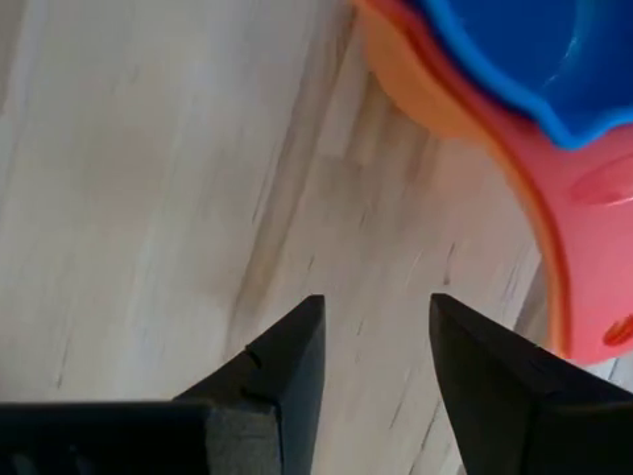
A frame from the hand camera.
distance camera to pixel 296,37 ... 0.13 metres.
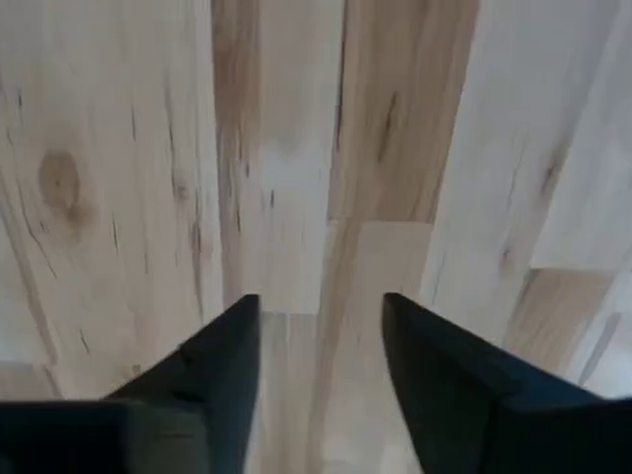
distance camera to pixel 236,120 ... 0.16 metres.
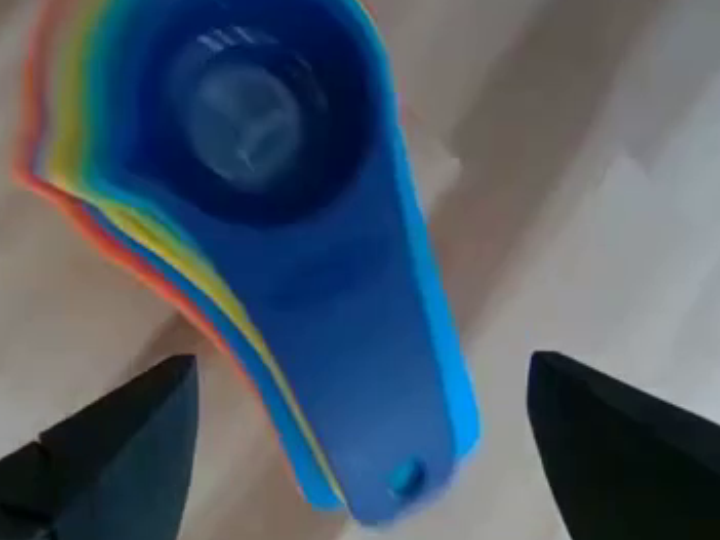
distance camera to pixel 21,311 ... 0.18 metres.
